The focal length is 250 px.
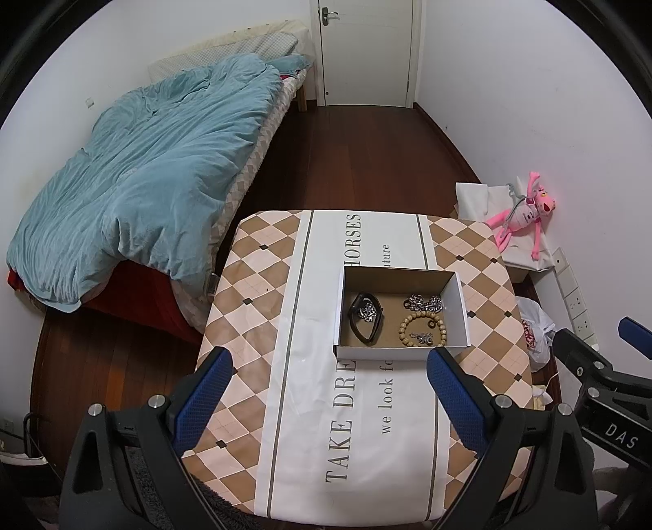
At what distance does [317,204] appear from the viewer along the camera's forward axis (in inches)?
46.92

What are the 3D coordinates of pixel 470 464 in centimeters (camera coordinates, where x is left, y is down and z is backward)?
(-21.0, 27.5, -24.3)

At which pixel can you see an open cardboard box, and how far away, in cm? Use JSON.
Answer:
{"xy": [401, 352], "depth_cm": 30.2}

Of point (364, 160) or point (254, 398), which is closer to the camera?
point (254, 398)

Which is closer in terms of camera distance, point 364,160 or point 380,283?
point 380,283

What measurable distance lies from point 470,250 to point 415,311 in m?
0.195

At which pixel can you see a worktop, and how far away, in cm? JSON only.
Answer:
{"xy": [261, 285], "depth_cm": 42.6}

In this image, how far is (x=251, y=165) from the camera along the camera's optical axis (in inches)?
26.91

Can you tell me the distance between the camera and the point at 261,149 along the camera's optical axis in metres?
0.754

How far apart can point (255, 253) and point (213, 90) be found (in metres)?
1.220

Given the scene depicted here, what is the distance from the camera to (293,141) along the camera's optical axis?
1.577 meters

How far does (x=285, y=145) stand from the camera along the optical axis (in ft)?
5.094

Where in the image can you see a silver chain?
(424,304)

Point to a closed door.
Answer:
[366, 53]

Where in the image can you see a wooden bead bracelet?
(419, 328)

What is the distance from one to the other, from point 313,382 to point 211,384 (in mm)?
271

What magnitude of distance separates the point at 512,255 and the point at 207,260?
960 millimetres

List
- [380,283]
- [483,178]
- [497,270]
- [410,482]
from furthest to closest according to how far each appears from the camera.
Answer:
[483,178] > [497,270] > [380,283] > [410,482]

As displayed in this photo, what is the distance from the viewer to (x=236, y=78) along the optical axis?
949 millimetres

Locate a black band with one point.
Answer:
(366, 321)

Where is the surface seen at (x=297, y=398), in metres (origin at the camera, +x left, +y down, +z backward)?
(0.042, 0.171, -0.323)

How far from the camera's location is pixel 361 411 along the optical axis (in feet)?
1.014

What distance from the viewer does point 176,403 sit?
0.219 feet
